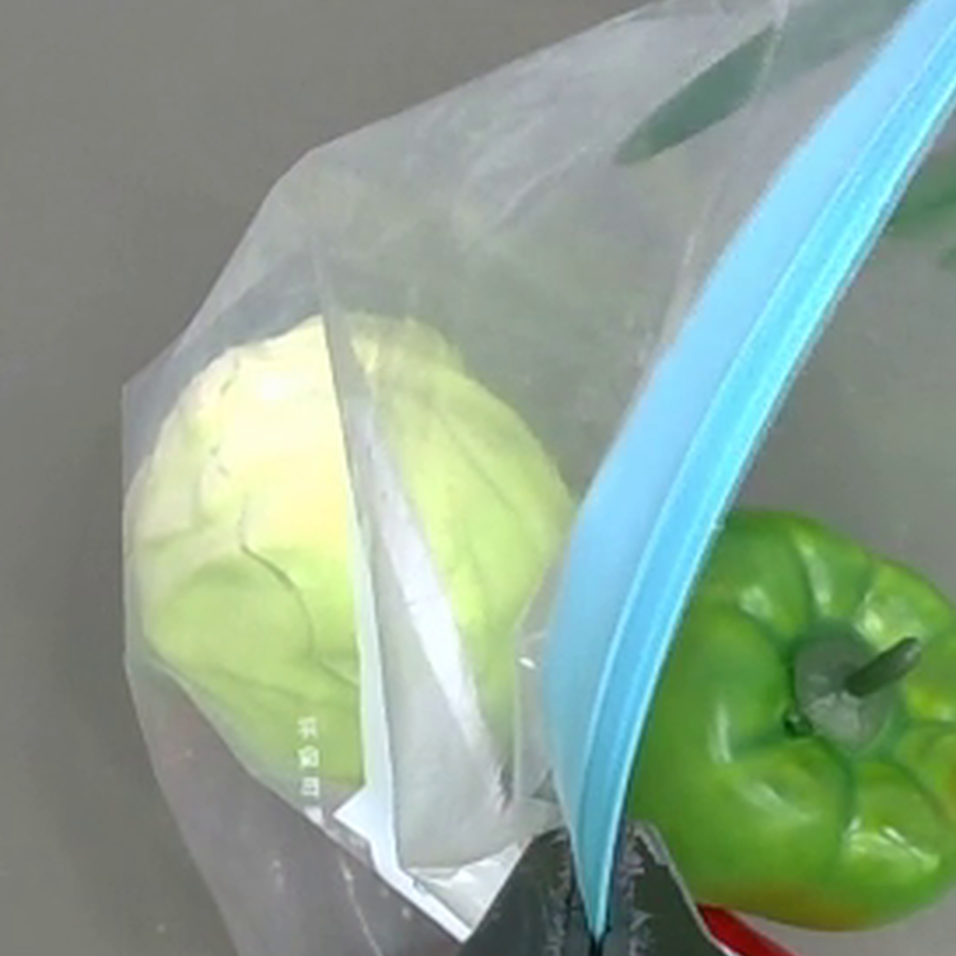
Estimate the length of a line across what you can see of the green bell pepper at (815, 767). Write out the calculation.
Real size ~ 7.1 cm
Opposite edges: (778, 918), (869, 554)
Size in the image = sqrt((869 - 778)**2 + (918 - 554)**2) = 375 px
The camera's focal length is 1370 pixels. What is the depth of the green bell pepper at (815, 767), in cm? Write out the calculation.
Depth = focal length * real size / size in the image = 1370 * 7.1 / 375 = 25.9 cm
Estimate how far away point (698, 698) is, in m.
0.236
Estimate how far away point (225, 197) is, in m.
0.347
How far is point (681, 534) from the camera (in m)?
0.119
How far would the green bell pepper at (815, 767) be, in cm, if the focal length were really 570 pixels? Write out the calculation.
Depth = focal length * real size / size in the image = 570 * 7.1 / 375 = 10.8 cm
